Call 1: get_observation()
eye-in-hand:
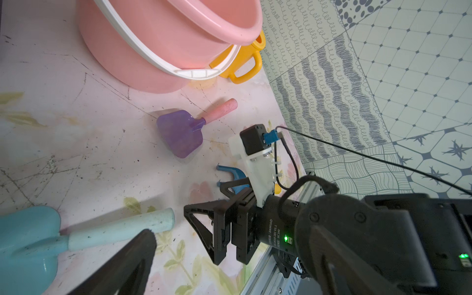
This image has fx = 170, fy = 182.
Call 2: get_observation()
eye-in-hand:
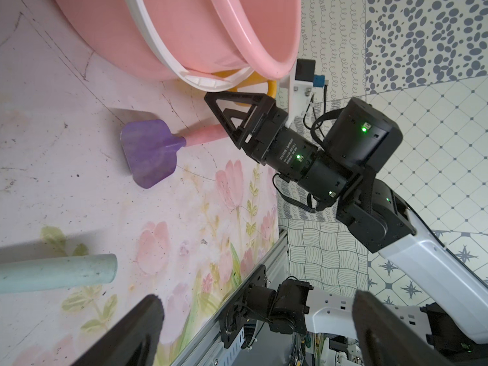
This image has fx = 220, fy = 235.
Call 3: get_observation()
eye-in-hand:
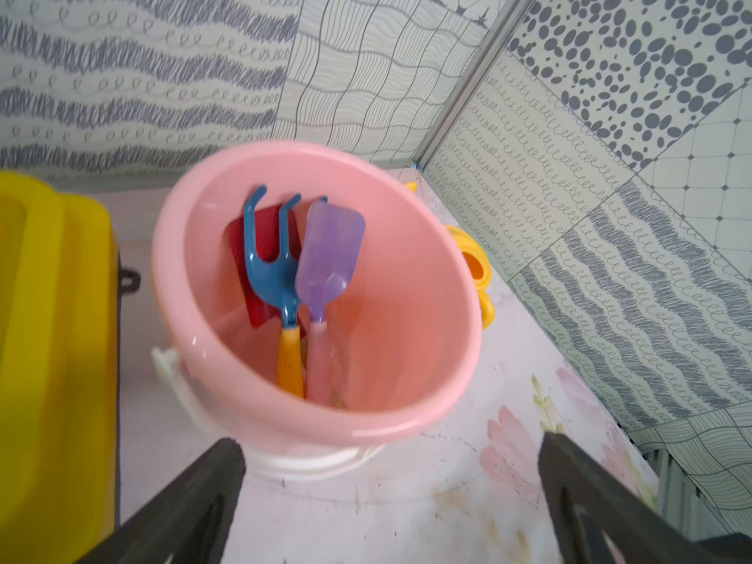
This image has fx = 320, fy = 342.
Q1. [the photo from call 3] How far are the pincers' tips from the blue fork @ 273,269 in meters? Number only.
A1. 0.198

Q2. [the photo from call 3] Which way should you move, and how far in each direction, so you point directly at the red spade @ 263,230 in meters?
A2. 0.104 left, 0.002 up

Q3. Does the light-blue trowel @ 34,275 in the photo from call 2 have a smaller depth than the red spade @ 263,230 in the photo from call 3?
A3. yes

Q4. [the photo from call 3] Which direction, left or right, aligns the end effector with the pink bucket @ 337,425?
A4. left

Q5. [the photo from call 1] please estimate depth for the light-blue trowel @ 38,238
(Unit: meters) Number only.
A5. 0.156

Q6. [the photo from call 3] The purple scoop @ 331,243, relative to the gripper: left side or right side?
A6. left

